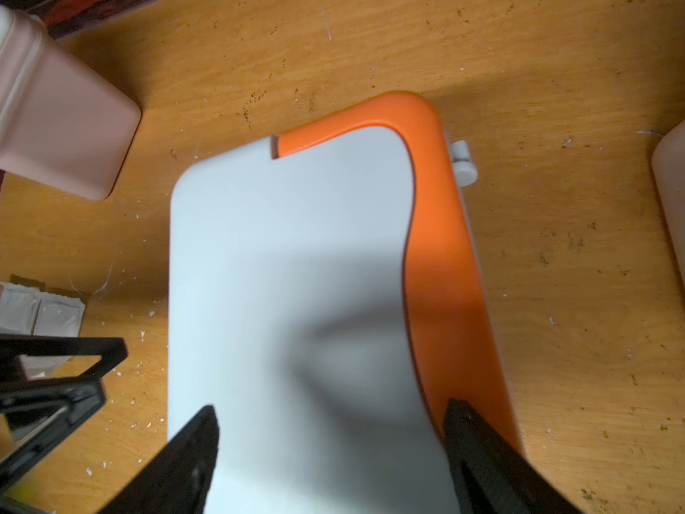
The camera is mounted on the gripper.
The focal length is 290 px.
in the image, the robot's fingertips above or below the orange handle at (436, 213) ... below
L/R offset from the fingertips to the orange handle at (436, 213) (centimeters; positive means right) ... 4.1
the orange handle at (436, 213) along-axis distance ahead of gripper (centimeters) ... 4.3
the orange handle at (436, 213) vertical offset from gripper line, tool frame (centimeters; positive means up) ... 5.2
